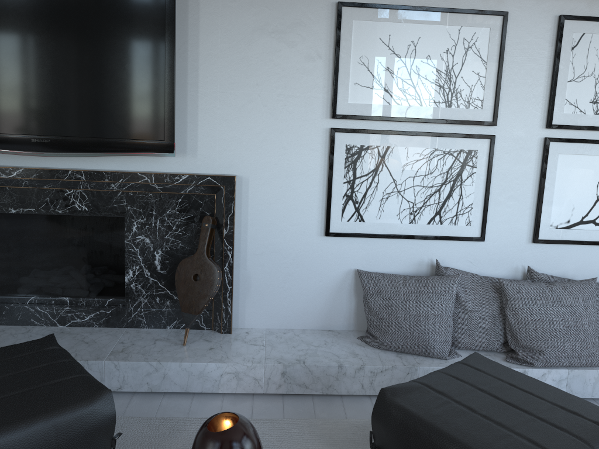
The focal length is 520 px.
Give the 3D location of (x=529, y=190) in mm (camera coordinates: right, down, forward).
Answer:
(1128, -63, 2548)

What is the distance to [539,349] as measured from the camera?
7.50 ft

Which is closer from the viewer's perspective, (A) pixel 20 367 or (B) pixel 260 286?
(A) pixel 20 367

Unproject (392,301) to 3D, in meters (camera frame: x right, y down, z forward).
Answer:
(0.43, 0.46, 2.40)

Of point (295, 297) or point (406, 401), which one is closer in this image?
point (406, 401)

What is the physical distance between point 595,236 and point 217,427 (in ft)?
7.44

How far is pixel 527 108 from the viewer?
8.14ft

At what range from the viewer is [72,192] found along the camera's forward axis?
94.4 inches

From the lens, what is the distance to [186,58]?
7.76 feet

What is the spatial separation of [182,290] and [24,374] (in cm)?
85

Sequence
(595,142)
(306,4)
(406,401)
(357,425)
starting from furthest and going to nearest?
(595,142) > (306,4) > (357,425) > (406,401)

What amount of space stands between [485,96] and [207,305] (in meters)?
1.66

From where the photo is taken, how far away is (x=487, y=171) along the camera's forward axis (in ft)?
8.22

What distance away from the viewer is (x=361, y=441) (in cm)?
195

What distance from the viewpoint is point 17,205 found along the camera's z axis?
2.39 metres

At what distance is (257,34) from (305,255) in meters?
1.07

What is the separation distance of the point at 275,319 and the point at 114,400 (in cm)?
81

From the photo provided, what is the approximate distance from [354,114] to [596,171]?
4.04 feet

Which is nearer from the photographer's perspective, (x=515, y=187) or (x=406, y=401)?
(x=406, y=401)

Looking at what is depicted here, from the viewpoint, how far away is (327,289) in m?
2.57

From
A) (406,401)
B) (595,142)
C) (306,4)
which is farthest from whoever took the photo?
(595,142)

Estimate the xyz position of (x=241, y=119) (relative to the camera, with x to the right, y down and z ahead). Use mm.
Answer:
(-269, -393, 2421)

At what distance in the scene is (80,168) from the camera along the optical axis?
7.91ft
